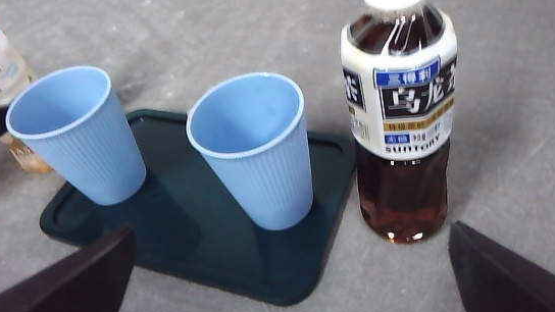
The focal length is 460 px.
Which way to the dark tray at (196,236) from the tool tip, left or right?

Left

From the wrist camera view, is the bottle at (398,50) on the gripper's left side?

No

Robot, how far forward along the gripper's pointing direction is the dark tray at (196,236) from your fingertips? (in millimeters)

214 mm

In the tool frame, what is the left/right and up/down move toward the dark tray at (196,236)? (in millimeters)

78 mm to the left; 146 mm down

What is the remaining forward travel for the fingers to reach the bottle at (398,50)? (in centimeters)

11.8 cm

